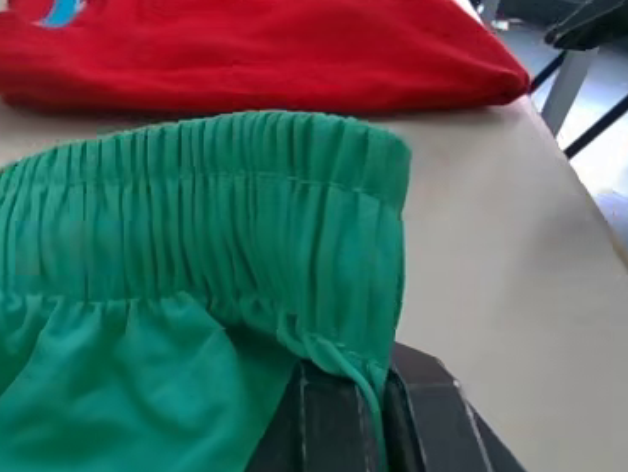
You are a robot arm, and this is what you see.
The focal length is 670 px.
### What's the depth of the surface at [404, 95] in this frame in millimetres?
286 millimeters

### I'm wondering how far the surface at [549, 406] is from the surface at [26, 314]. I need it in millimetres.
134 millimeters

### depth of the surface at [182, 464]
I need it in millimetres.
90 millimeters

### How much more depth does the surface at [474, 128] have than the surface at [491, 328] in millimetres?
100 millimeters

